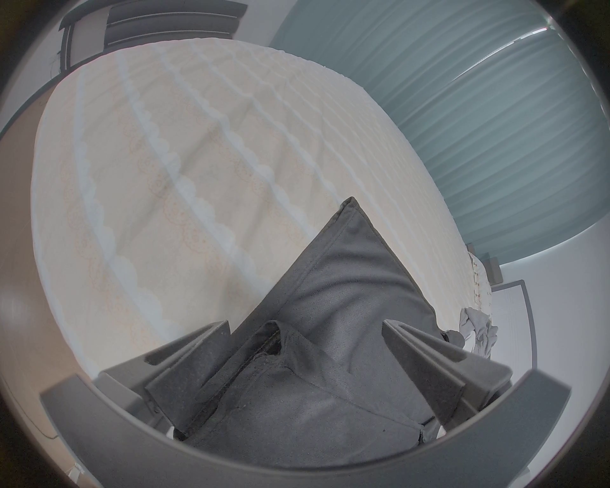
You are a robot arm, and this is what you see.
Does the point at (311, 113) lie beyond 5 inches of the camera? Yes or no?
yes
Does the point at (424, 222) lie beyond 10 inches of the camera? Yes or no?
yes
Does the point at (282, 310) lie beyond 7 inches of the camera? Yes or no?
no
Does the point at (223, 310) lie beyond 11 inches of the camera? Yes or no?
no
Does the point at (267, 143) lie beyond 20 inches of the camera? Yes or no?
no
